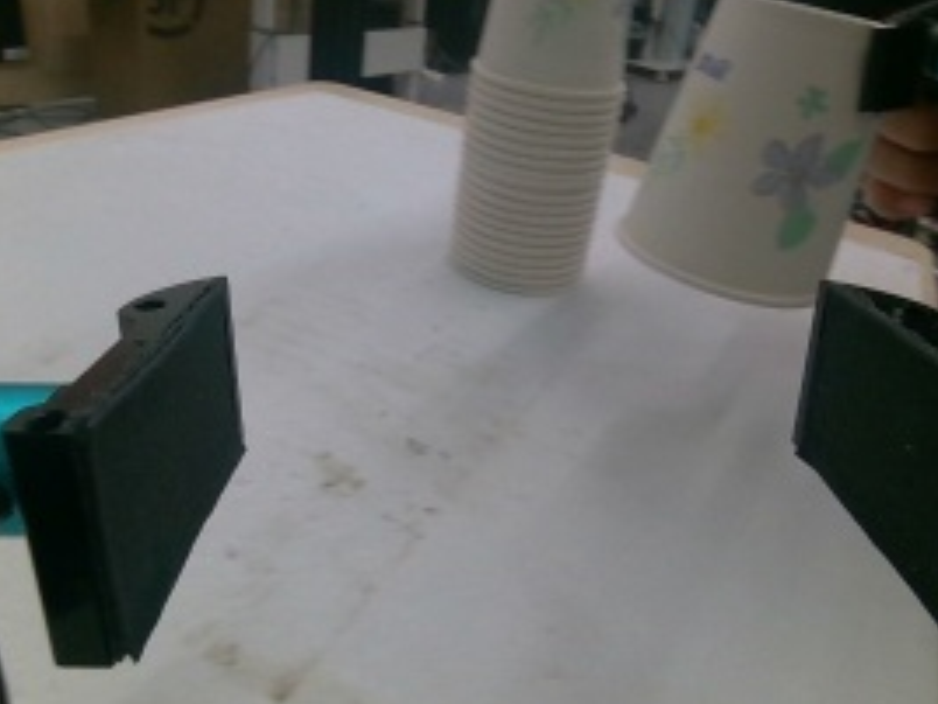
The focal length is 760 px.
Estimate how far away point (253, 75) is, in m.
2.27
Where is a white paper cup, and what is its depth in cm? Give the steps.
Location: (743, 201)
Edges: (705, 290), (824, 13)
Span in pixels = √((824 - 705)² + (290 - 13)²) = 301 px
True span ≈ 8.1 cm
Depth = focal length × true span / span in pixels = 760 × 8.1 / 301 = 20.5 cm
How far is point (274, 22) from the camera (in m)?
2.21
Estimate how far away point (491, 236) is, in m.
0.37
